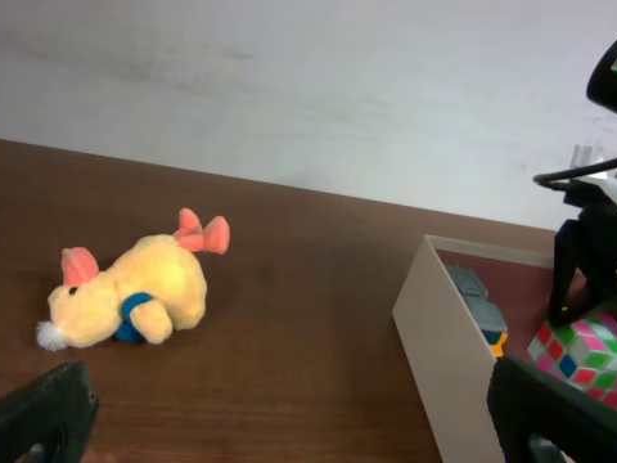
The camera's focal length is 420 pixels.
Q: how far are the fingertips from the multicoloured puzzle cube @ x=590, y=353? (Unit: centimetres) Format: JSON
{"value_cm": 32.8}
